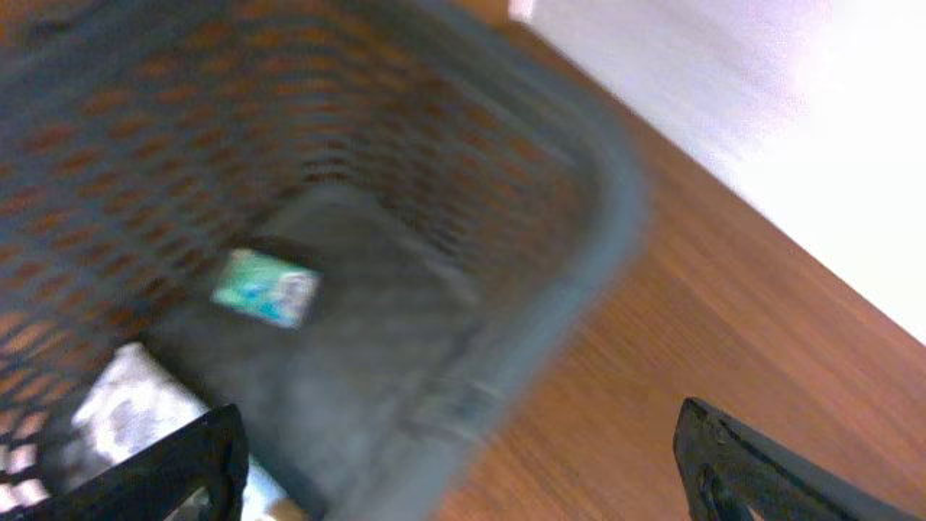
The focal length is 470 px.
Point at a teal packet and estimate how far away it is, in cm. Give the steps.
Pixel: (268, 288)
Endpoints: (223, 272), (309, 303)
Span in pixels = √((309 - 223)² + (303 - 272)²) = 91 px
True span ≈ 8.6 cm
Depth = focal length · true span / span in pixels = 470 · 8.6 / 91 = 44.4 cm
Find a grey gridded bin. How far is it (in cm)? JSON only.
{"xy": [339, 135], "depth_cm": 41.2}
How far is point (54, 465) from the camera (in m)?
0.373
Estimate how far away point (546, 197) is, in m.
0.272
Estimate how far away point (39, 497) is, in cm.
35.7
